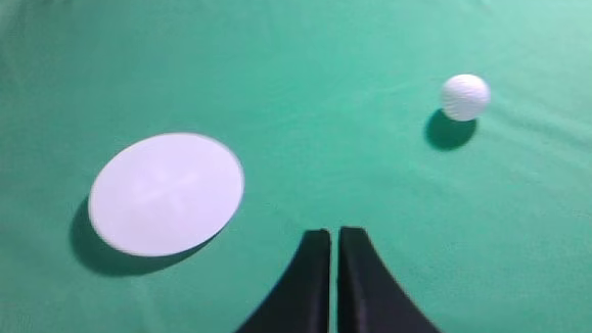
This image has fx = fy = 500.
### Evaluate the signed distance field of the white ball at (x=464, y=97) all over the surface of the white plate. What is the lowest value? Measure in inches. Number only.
7.0

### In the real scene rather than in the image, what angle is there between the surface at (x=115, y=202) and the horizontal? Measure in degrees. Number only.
9

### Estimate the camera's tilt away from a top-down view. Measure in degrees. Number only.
39

